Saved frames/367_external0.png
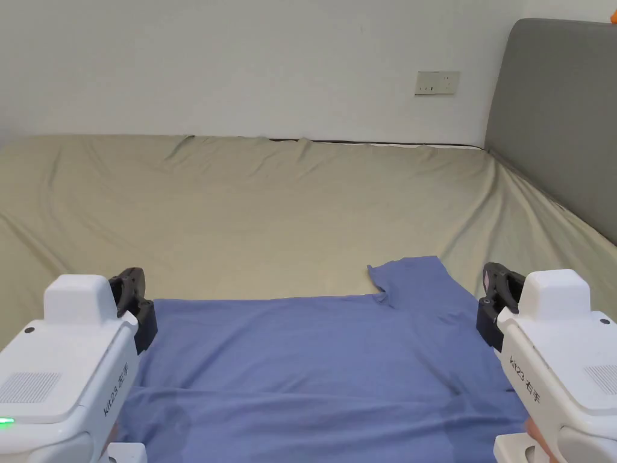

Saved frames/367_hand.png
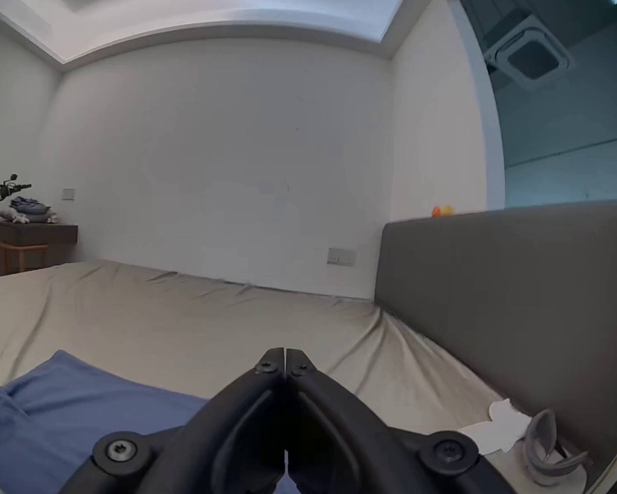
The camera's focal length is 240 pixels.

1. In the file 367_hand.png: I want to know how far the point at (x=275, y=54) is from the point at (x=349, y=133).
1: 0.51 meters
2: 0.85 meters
2
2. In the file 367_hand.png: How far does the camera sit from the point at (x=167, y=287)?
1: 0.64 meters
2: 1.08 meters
2
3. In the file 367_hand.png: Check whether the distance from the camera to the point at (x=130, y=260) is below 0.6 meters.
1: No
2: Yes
1
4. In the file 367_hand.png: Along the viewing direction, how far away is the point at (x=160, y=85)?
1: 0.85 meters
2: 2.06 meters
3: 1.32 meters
3
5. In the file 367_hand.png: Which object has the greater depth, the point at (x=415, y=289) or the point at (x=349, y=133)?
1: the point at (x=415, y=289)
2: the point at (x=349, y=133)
2
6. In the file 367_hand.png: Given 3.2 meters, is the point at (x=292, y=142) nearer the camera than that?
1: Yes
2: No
1
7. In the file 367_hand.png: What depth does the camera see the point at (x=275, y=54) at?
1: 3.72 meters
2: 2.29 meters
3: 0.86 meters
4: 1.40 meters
4
